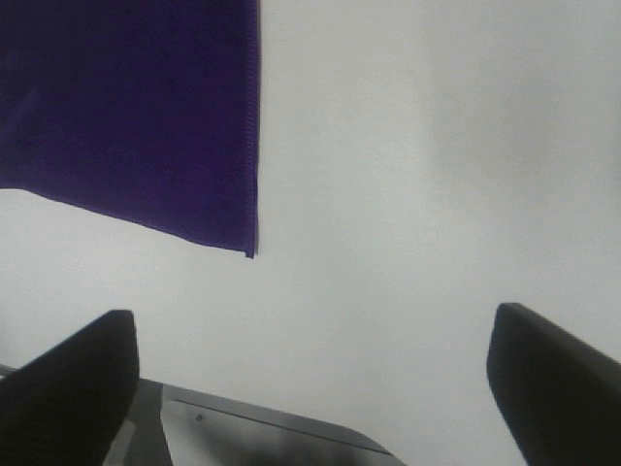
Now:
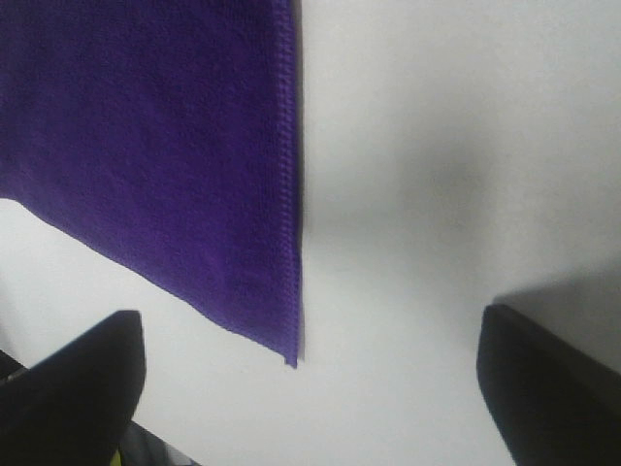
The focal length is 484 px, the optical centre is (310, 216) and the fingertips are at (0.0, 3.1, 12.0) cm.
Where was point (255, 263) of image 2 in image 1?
[227, 188]
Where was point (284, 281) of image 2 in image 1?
[246, 198]
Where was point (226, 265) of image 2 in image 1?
[209, 195]
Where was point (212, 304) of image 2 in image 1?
[195, 230]
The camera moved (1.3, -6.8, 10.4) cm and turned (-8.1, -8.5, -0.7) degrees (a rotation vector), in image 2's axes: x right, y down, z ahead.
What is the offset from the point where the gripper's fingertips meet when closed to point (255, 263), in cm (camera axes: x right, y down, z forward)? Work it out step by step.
In image 1: (227, 188)
Lens distortion: small
Corrected for the turn = (227, 188) rotated by (8.1, 8.5, 0.7) degrees = (300, 119)
Disparity in y = 119 - 263 = -144 px
Pixels from centre = 119 - 216 = -97 px
Depth = (focal length · move down - pixels from centre · move ahead) / disparity = (484 · (-6.8) - (-97) · 10.4) / (-144) = (-3291.2 - (-1008.8)) / (-144) = -2282.4 / (-144) = 15.9 cm
Right of the camera = (x - centre x) · depth / focal length = (255 - 310) · 15.9 / 484 = -1.8 cm
Down from the camera = (y - centre y) · depth / focal length = (263 - 216) · 15.9 / 484 = 1.5 cm
From the fingertips = (right, down, depth) - fingertips = (-1.8, 1.5, 15.9) - (0.0, 3.1, 12.0) = (-1.8, -1.6, 3.9) cm
Between the fingers? no
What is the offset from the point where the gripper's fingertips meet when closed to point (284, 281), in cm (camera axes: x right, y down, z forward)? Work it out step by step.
In image 1: (246, 198)
Lens distortion: small
Corrected for the turn = (246, 198) rotated by (8.1, 8.5, 0.7) degrees = (319, 129)
Disparity in y = 129 - 281 = -152 px
Pixels from centre = 129 - 216 = -87 px
Depth = (focal length · move down - pixels from centre · move ahead) / disparity = (484 · (-6.8) - (-87) · 10.4) / (-152) = (-3291.2 - (-904.8)) / (-152) = -2386.4 / (-152) = 15.7 cm
Right of the camera = (x - centre x) · depth / focal length = (284 - 310) · 15.7 / 484 = -0.8 cm
Down from the camera = (y - centre y) · depth / focal length = (281 - 216) · 15.7 / 484 = 2.1 cm
From the fingertips = (right, down, depth) - fingertips = (-0.8, 2.1, 15.7) - (0.0, 3.1, 12.0) = (-0.8, -1.0, 3.7) cm
Between the fingers? no
